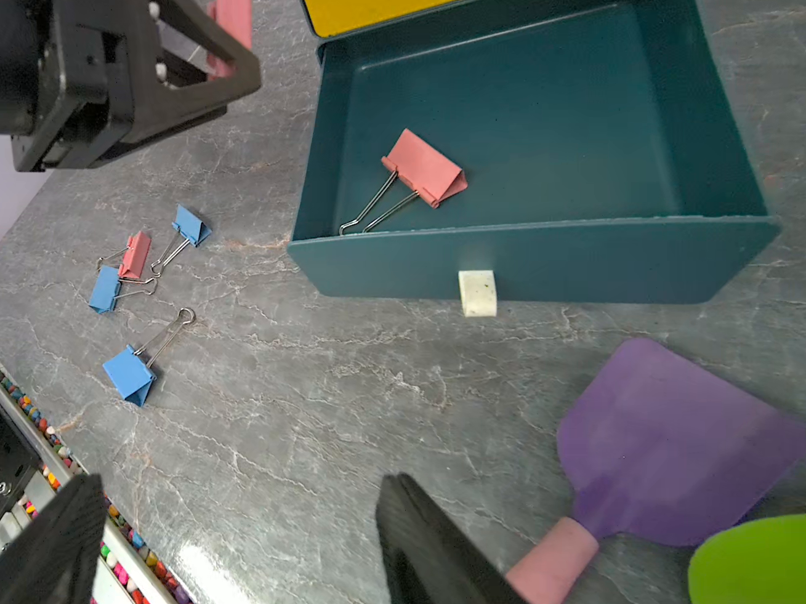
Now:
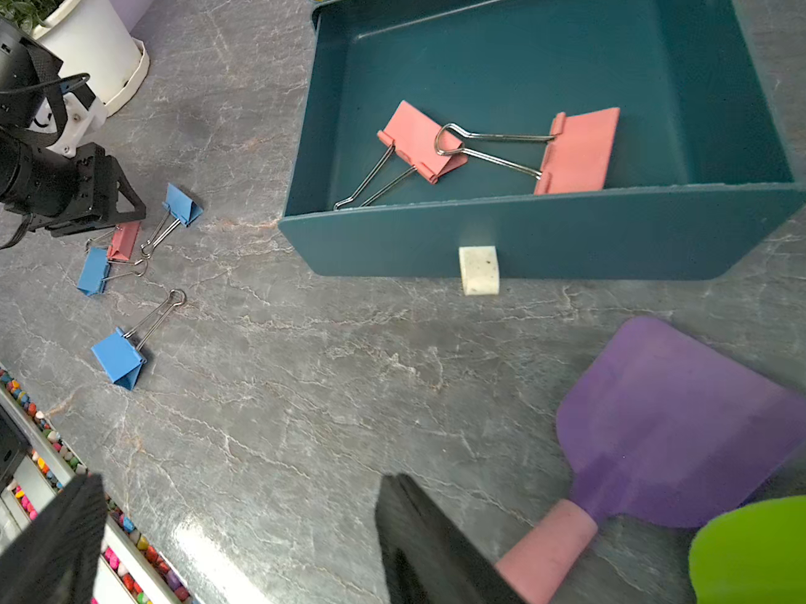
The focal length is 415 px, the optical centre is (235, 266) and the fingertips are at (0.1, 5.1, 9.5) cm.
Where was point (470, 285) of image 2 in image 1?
[469, 307]
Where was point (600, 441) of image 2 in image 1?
[600, 460]
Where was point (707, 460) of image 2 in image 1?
[704, 478]
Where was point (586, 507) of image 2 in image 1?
[587, 525]
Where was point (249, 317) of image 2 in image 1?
[256, 335]
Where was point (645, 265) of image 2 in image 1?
[636, 291]
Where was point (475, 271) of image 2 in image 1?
[474, 294]
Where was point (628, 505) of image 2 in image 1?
[628, 524]
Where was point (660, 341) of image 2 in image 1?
[656, 362]
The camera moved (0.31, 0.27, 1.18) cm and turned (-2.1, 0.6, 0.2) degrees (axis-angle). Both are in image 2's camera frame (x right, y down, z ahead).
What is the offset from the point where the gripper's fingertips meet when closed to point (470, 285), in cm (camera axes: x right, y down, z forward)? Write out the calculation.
Match in image 1: (469, 307)
Lens distortion: small
With the camera's turn undone = (469, 307) rotated by (2.1, -0.6, -0.2) degrees = (463, 291)
Disparity in x = 463 - 470 = -7 px, too small to triangulate
Depth ≈ 19.0 cm
Right of the camera = (x - centre x) * depth / focal length = (470 - 235) * 19.0 / 415 = 10.8 cm
Down from the camera = (y - centre y) * depth / focal length = (285 - 266) * 19.0 / 415 = 0.9 cm
Offset = (right, down, depth) - fingertips = (10.8, 0.9, 19.0) - (0.1, 5.1, 9.5) = (10.7, -4.2, 9.5) cm
If I closed now, would that point be between the fingertips? no
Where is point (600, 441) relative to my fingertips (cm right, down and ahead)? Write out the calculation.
Match in image 1: (600, 460)
Lens distortion: small
With the camera's turn undone = (600, 460) rotated by (2.1, -0.6, -0.2) degrees = (587, 439)
Disparity in x = 587 - 600 = -13 px
Pixels from centre = 587 - 235 = 352 px
Depth = (focal length * move right - pixels from centre * move ahead) / disparity = (415 * 0.31 - 352 * 1.18) / (-13) = (128.65 - 415.36) / (-13) = -286.71 / (-13) = 22.1 cm
Right of the camera ≈ 19.5 cm
Down from the camera ≈ 8.7 cm
Offset = (right, down, depth) - fingertips = (19.5, 8.7, 22.1) - (0.1, 5.1, 9.5) = (19.4, 3.6, 12.6) cm
If I closed now, would that point be between the fingertips? no
